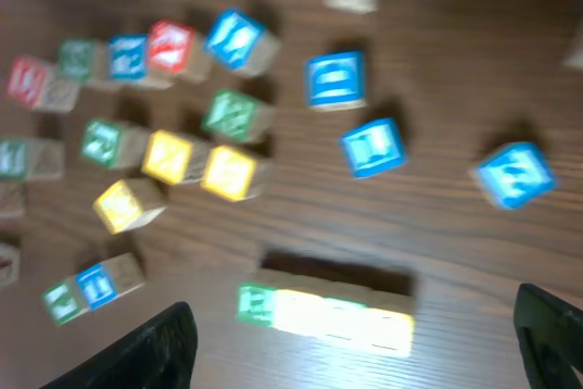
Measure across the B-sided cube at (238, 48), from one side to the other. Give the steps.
Real span ≈ 3.4 cm
Edges: (227, 66), (256, 23)
Span in pixels = √((256 − 227)² + (66 − 23)²) = 52 px
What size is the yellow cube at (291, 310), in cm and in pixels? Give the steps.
Real span ≈ 3.1 cm
Edges: (276, 308), (319, 316)
Span in pixels = √((319 − 276)² + (316 − 308)²) = 44 px
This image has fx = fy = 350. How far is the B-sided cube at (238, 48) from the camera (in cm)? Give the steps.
Distance from the camera = focal length × real span ÷ span in pixels = 350 × 3.4 ÷ 52 = 22.9 cm
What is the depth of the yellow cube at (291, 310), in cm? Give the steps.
Distance from the camera = focal length × real span ÷ span in pixels = 350 × 3.1 ÷ 44 = 24.7 cm
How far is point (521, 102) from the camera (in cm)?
22.7
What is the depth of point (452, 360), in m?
0.25
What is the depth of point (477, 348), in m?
0.25
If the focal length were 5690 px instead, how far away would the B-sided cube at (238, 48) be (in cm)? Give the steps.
Distance from the camera = focal length × real span ÷ span in pixels = 5690 × 3.4 ÷ 52 = 372.0 cm
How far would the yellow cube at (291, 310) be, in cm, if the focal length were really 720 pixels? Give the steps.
Distance from the camera = focal length × real span ÷ span in pixels = 720 × 3.1 ÷ 44 = 50.7 cm
